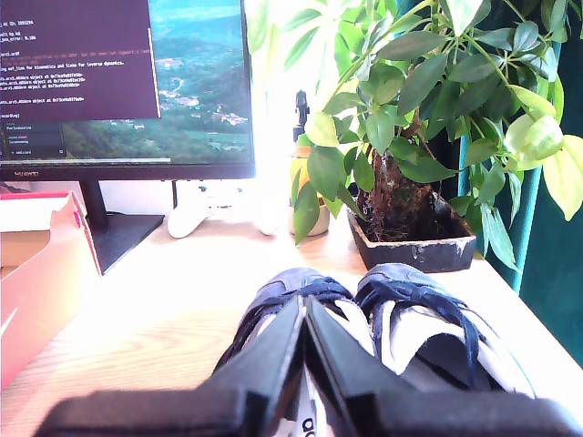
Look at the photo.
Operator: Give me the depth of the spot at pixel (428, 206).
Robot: Roughly 52.0 centimeters.
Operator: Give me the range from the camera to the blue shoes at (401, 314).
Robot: Roughly 25.9 centimeters.
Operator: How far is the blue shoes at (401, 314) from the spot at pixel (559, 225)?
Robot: Roughly 41.9 centimeters.
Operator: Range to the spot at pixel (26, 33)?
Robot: Roughly 44.4 centimeters.
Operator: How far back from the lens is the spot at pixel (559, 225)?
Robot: Roughly 56.0 centimeters.
